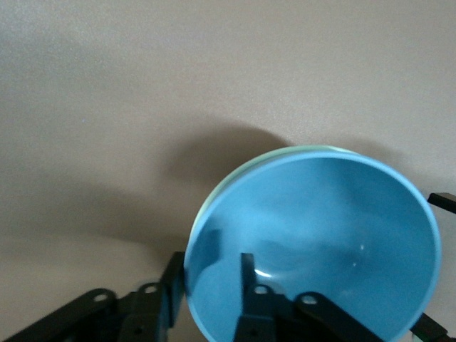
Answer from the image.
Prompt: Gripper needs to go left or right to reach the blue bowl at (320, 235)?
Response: Right.

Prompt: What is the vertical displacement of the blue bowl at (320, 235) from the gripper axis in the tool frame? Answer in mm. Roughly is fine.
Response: 14 mm up.

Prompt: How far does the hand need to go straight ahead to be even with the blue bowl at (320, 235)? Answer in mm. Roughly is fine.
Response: 37 mm.

